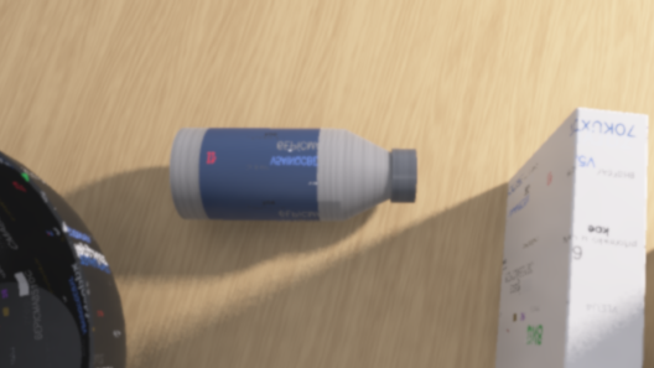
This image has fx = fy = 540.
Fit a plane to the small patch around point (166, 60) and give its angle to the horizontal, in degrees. 0°
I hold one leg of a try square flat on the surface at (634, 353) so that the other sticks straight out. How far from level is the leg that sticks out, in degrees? 90°
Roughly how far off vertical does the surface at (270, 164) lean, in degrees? 85°
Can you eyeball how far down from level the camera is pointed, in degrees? 74°
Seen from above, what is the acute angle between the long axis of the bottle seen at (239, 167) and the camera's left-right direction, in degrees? 2°
